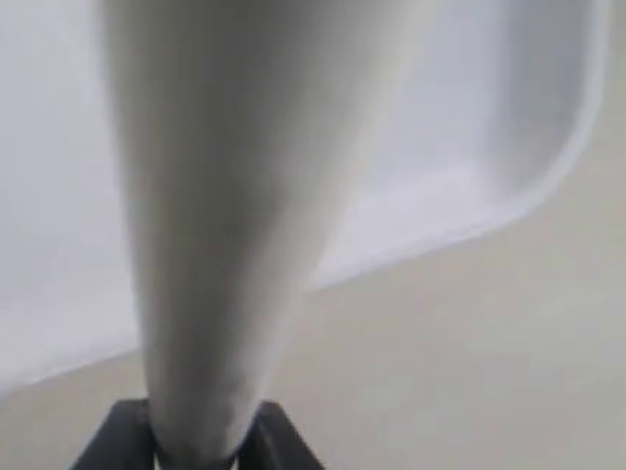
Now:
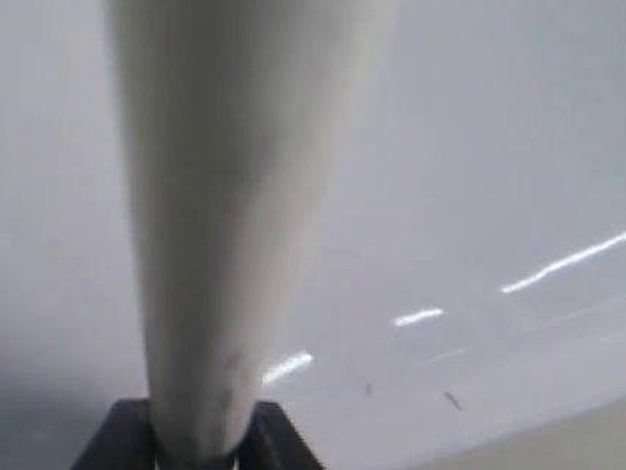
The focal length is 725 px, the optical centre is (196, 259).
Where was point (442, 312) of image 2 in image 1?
hidden
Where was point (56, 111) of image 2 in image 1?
out of view
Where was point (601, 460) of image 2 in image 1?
[436, 349]
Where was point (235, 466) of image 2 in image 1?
on the gripper
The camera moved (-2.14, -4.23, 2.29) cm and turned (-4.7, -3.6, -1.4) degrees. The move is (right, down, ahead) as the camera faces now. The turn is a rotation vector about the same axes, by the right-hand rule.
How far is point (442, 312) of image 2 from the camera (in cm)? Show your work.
Same point in image 1: hidden, so can't triangulate
Estimated depth ≈ 14.7 cm
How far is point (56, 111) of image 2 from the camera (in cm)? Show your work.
Same point in image 1: out of view, so can't triangulate
Estimated depth ≈ 10.6 cm
